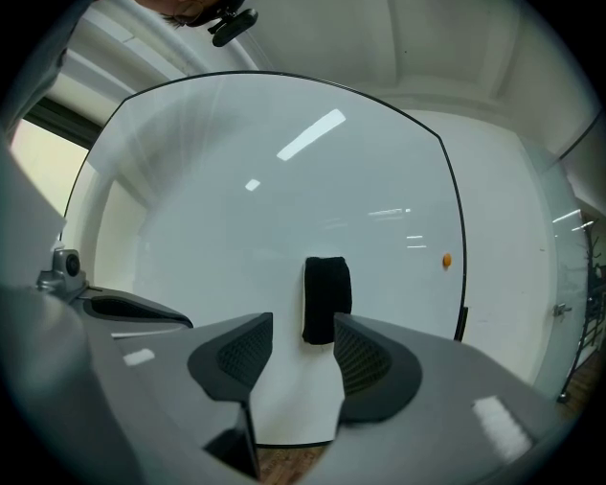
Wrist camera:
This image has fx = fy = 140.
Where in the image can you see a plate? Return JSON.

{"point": null}

what depth is the surface at 334,239 at
Measure in millimetres. Return JSON.

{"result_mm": 220}

Do you see an eraser anywhere? Return JSON.

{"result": true}

Check whether the distance from the camera to the surface at 435,219 exceeds 460 millimetres. Return JSON.

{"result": false}

